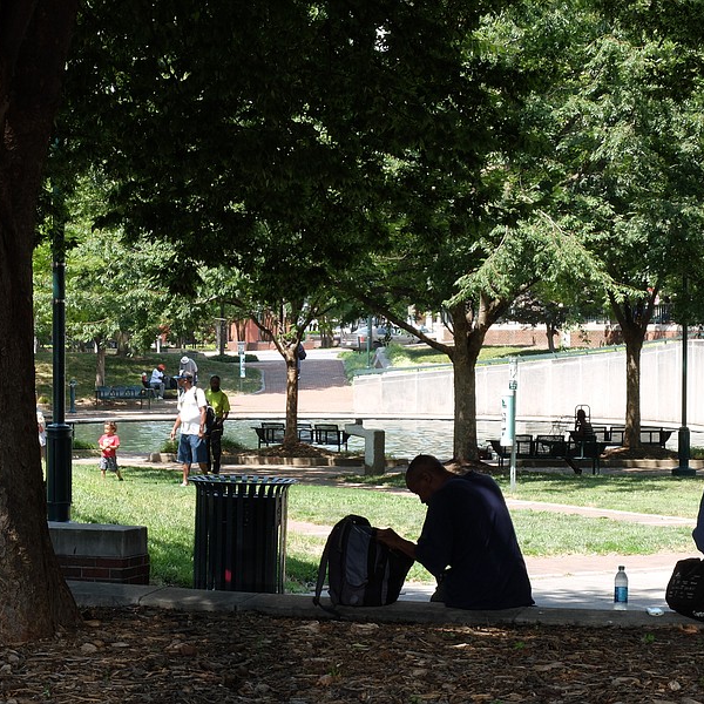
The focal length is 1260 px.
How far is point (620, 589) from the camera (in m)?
8.28
